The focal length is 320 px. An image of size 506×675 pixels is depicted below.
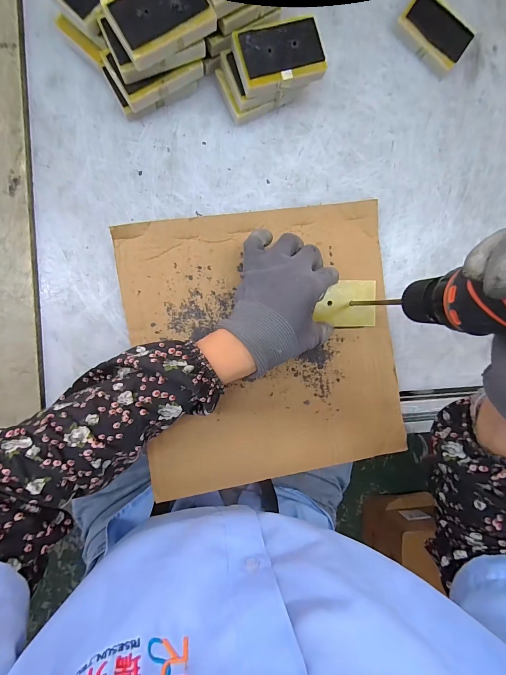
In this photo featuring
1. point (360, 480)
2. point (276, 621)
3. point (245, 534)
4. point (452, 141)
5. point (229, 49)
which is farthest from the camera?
point (360, 480)

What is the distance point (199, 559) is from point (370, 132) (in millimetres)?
446

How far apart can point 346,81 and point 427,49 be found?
0.317 ft

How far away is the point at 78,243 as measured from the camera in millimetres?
333

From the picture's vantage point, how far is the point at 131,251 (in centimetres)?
33.3

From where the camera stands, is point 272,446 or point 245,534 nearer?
point 245,534

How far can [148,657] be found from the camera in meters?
0.16

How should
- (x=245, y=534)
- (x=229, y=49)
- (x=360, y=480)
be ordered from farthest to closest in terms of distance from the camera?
(x=360, y=480), (x=229, y=49), (x=245, y=534)

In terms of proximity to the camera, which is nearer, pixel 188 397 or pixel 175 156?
pixel 188 397

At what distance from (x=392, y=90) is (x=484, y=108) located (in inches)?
4.64

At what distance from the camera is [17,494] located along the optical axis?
21.3cm

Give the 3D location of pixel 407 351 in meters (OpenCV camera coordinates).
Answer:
(0.187, 0.017, 0.388)

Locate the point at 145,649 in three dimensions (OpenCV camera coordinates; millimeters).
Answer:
(-55, 159, 163)

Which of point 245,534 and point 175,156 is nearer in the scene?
point 245,534

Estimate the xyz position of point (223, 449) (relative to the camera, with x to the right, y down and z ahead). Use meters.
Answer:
(-0.032, 0.122, 0.349)

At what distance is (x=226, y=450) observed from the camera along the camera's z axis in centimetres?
35.0

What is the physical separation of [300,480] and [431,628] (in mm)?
273

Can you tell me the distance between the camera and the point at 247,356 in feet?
0.89

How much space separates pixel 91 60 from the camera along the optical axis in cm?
31.8

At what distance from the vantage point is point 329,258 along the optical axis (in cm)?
36.6

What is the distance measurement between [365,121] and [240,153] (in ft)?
0.49

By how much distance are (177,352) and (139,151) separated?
22.5cm

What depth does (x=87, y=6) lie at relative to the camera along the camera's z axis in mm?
274
